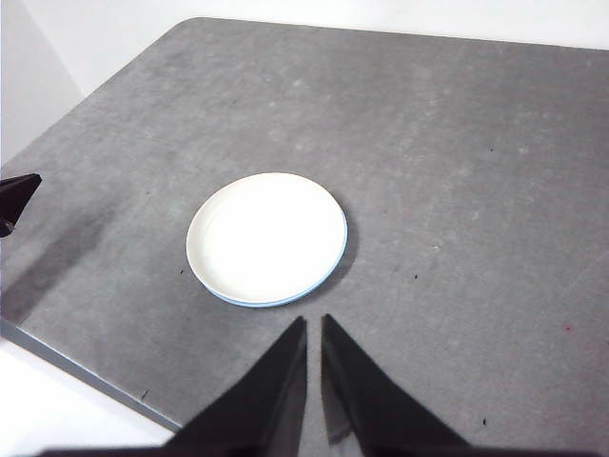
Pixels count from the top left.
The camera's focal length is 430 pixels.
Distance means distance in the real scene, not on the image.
| pixel 192,335 / pixel 37,322 distance | 9 in |
| pixel 214,326 to pixel 142,416 dist | 5 in |
| farthest of pixel 142,416 and pixel 37,322 | pixel 37,322 |
| sensor-to-pixel 214,326 distance | 20 in |
| range to pixel 192,335 | 20 in |
| depth to pixel 102,364 | 20 in |
